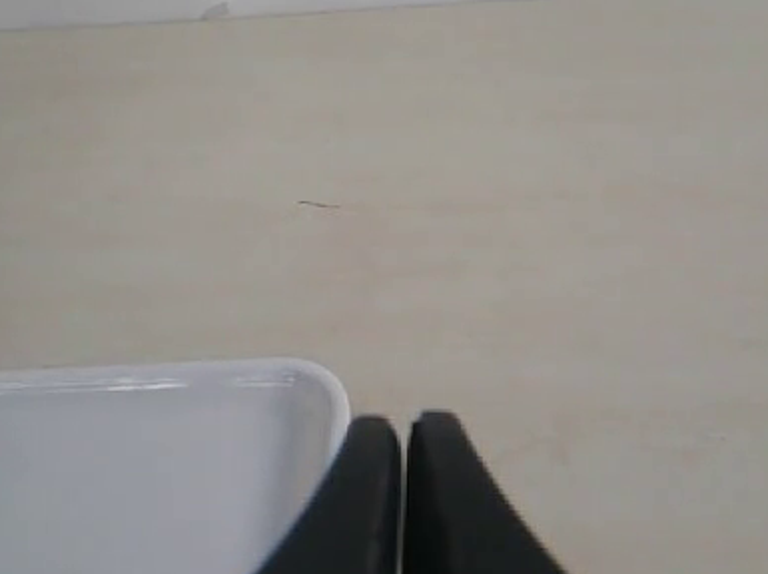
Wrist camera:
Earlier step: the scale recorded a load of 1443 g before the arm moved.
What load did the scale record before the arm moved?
1443 g
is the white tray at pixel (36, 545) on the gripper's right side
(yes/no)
no
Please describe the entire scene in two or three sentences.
The photograph shows a pale, wood-toned surface that is mostly bare, with part of a white tray at the lower left. Two dark gripper fingers extend into view from the bottom edge, close together. A small, thin dark mark or strand is visible on the surface, and a whitish strip runs along the top edge.
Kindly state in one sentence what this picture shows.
The picture shows two dark gripper fingers beside the corner of a white tray on a light, wood-toned surface.
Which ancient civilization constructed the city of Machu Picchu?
The Inca civilization
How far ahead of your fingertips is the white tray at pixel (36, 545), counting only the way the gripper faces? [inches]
7 in
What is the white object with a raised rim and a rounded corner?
A white tray
